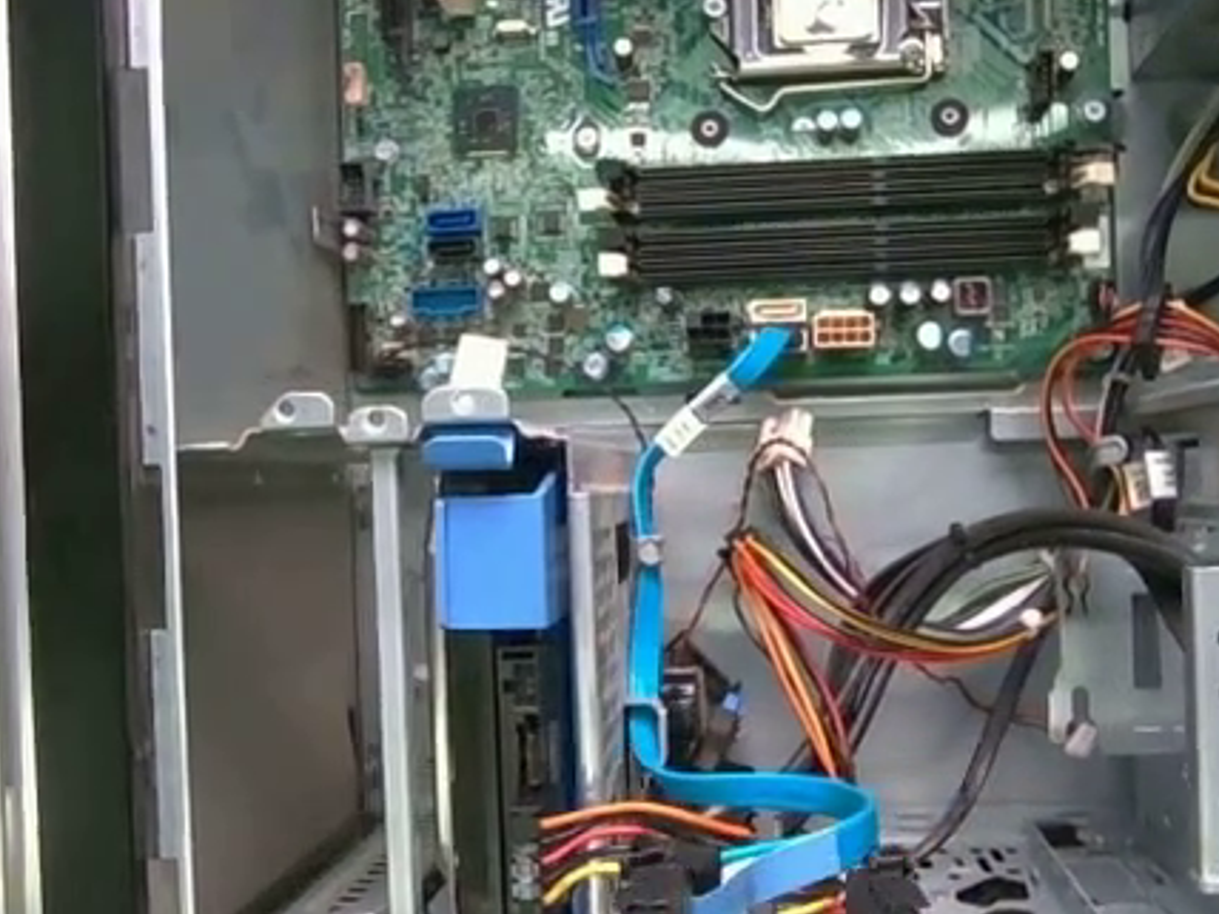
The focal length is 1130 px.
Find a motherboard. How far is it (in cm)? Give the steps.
Location: (716, 64)
Endpoints: (343, 92), (1110, 81)
Span in the image = sqrt((1110 - 343)**2 + (92 - 81)**2) = 767 px
True span ~ 24.6 cm
Distance from the camera = focal length * true span / span in the image = 1130 * 24.6 / 767 = 36.2 cm
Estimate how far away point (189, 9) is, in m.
0.28
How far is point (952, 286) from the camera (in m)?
0.35
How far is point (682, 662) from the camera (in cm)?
36.8
